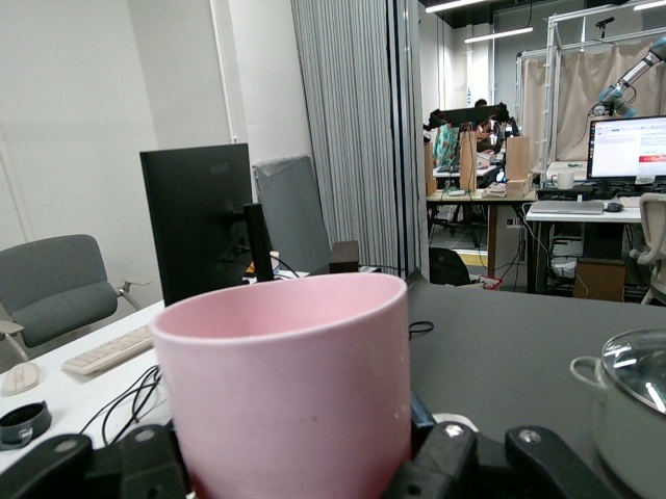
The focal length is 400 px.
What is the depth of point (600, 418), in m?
0.513
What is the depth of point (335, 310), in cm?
14.5
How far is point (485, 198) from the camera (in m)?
2.459
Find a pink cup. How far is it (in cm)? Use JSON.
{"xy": [285, 373], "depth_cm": 8.2}
